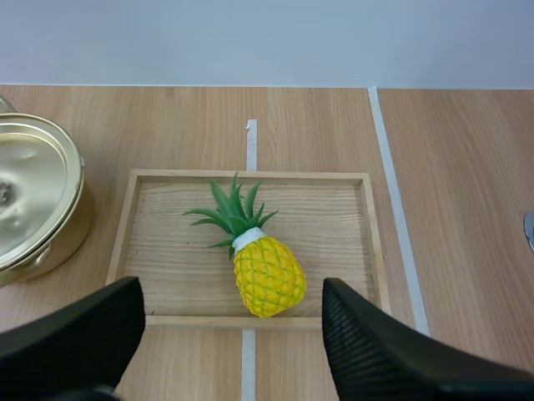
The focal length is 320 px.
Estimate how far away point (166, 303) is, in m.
0.31
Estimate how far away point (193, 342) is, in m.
0.30
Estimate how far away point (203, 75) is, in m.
0.43
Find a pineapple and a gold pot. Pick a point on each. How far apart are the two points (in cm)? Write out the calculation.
Pineapple: pixel (269, 275), depth ≈ 26.4 cm
Gold pot: pixel (45, 198), depth ≈ 28.5 cm
Gap across the image ≈ 20.9 cm
Depth gap = 28.5 − 26.4 = 2.1 cm
Distance = √(gap across the image² + depth gap²) = √(20.9² + 2.1²) = 21.0 cm
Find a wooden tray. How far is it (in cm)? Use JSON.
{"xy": [325, 220], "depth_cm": 35.0}
